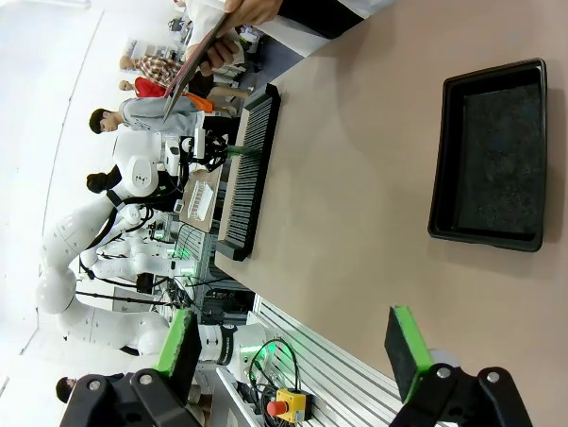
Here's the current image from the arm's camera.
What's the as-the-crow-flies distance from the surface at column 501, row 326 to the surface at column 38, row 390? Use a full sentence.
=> Going straight from the surface at column 501, row 326 to the surface at column 38, row 390 covers 4487 mm.
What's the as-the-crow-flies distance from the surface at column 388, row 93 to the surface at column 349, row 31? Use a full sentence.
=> Going straight from the surface at column 388, row 93 to the surface at column 349, row 31 covers 225 mm.
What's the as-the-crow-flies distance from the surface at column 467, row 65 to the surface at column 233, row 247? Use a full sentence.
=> Going straight from the surface at column 467, row 65 to the surface at column 233, row 247 covers 700 mm.
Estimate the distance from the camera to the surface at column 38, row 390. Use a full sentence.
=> Measured from the camera, the surface at column 38, row 390 is 2837 mm away.
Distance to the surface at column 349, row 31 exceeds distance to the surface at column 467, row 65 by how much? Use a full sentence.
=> Taking the surface at column 467, row 65 as the reference, the surface at column 349, row 31 is farther away by 264 mm.
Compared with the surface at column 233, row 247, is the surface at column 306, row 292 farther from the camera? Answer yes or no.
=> no
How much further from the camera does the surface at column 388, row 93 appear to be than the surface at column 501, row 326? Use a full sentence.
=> Seen from the camera, the surface at column 388, row 93 lies further off than the surface at column 501, row 326 by about 223 mm.
